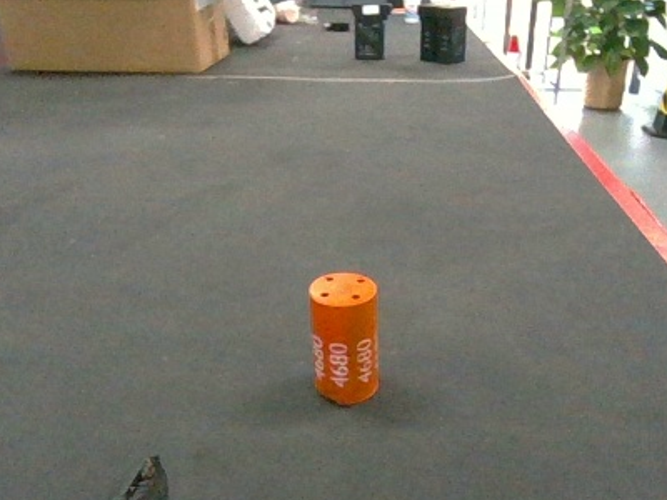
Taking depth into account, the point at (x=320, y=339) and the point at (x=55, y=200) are 537 millimeters apart.
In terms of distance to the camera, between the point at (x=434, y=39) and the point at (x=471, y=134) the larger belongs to the point at (x=434, y=39).
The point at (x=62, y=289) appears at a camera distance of 619 millimeters.
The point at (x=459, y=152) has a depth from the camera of 990 millimeters.
